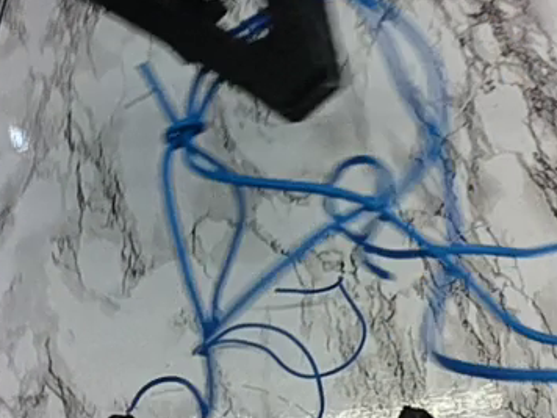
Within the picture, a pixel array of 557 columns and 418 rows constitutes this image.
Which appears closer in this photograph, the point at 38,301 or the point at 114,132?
the point at 38,301

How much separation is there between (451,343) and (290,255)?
0.337 feet

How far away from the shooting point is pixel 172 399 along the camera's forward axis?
0.878ft

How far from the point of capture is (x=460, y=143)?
0.334m

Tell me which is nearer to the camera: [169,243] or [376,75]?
[169,243]

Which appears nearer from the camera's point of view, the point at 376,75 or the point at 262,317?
the point at 262,317

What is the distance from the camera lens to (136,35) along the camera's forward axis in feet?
1.191

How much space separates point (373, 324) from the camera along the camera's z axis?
28.7 cm

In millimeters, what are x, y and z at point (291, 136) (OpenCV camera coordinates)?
(8, -44, 332)

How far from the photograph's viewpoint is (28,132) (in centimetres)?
32.9

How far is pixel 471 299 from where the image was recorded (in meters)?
0.293

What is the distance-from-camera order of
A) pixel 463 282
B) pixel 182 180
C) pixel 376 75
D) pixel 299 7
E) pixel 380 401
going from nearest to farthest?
pixel 299 7
pixel 380 401
pixel 463 282
pixel 182 180
pixel 376 75

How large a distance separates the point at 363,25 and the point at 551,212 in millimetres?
185

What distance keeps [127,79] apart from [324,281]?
0.614ft

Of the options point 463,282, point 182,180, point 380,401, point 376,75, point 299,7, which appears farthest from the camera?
point 376,75

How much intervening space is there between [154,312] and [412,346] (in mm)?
141

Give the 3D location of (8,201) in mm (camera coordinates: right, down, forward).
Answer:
(-168, -3, 309)

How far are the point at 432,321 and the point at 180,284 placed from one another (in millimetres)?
140

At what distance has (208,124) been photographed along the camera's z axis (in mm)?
335

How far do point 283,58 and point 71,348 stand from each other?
0.763 feet

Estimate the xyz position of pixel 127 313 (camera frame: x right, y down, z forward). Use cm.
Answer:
(-8.2, 5.8, 28.5)

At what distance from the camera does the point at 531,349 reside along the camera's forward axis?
281 mm

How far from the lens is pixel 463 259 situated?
0.993ft
